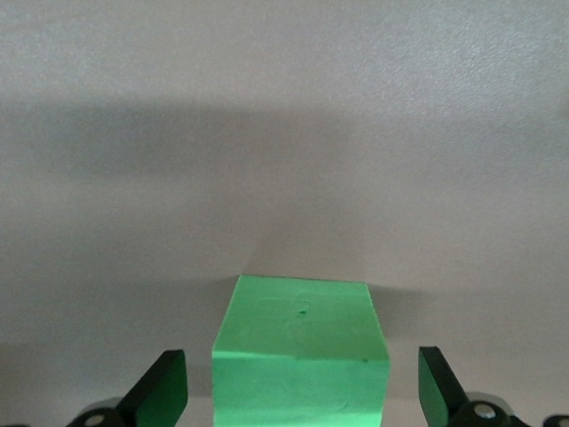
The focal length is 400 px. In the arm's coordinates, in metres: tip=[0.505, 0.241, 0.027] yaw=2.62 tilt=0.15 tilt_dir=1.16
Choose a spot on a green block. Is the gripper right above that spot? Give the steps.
Green block: pixel (302, 362)
Spot straight below the gripper: (302, 355)
Offset right in the picture: about 0.002 m
Offset up in the picture: about 0.019 m
Picture right, in the arm's axes = (cos(yaw), sin(yaw)) = (cos(2.62), sin(2.62)) = (-0.867, 0.498)
Picture up, in the arm's axes = (-sin(yaw), cos(yaw)) = (-0.498, -0.867)
Move = offset right * picture right + offset up * picture up = 0.002 * (-0.867, 0.498) + 0.019 * (-0.498, -0.867) = (-0.011, -0.015) m
New position = tip + move = (0.505, 0.241) + (-0.011, -0.015) = (0.494, 0.226) m
Distance to move = sqrt((-0.011)^2 + (-0.015)^2) = 0.019 m
Lined up (within 0.02 m)? 0.019 < 0.02, so yes
